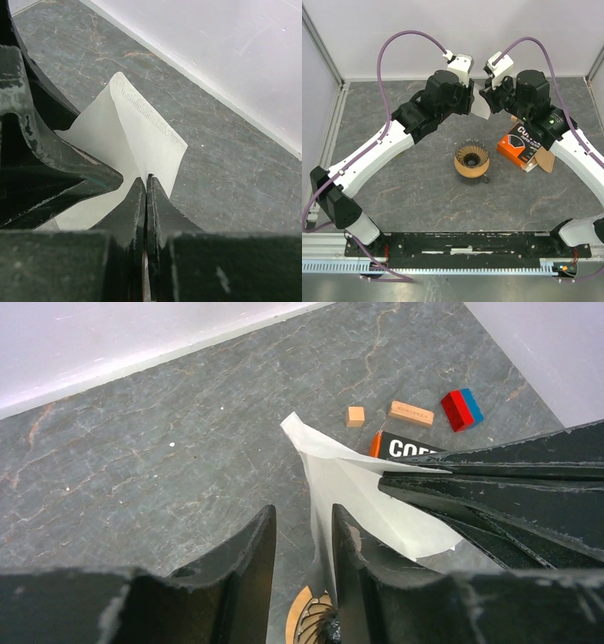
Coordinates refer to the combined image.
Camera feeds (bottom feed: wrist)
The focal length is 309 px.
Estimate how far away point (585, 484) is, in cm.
7.7
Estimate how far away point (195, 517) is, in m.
0.449
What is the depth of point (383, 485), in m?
0.118
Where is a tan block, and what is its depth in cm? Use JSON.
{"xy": [411, 413], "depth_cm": 52.0}
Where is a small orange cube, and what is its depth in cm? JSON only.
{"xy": [355, 416], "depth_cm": 49.7}
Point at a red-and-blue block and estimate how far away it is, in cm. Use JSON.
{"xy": [461, 409], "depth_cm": 51.2}
